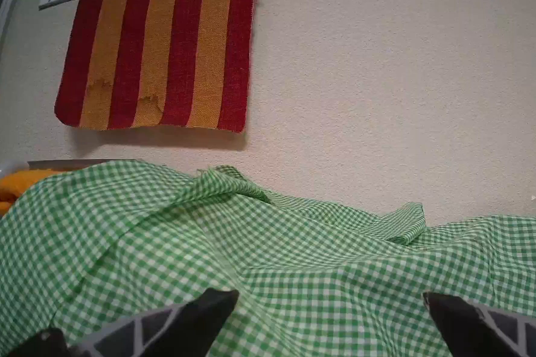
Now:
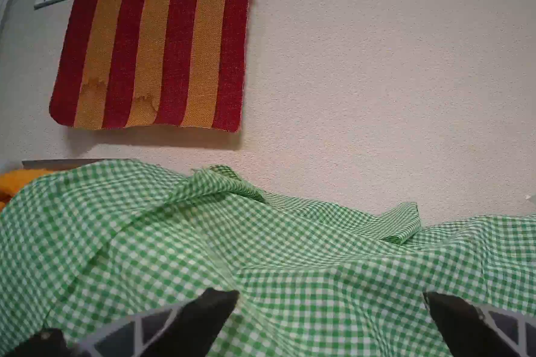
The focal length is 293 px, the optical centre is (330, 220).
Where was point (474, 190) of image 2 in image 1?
[480, 190]
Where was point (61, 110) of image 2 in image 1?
[66, 110]
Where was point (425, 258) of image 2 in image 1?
[432, 258]
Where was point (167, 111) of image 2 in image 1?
[172, 112]
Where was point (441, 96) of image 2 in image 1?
[446, 96]
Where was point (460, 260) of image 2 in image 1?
[467, 260]
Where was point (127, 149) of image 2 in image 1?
[133, 149]
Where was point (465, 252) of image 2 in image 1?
[471, 252]
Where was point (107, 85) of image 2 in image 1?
[112, 85]
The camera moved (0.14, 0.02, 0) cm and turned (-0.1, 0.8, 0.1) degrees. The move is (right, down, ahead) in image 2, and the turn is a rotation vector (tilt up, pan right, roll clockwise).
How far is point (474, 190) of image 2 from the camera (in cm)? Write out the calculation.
Match in image 1: (480, 190)
Lens distortion: small
Corrected for the turn = (480, 190) rotated by (0.1, -0.8, -0.1) degrees = (475, 189)
Parallax in x = 475 - 474 = 1 px, too small to triangulate
Depth by eye ≈ 55.5 cm
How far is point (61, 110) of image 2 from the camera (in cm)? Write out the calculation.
Match in image 1: (66, 110)
Lens distortion: too large to triangulate
Depth by eye ≈ 41.1 cm
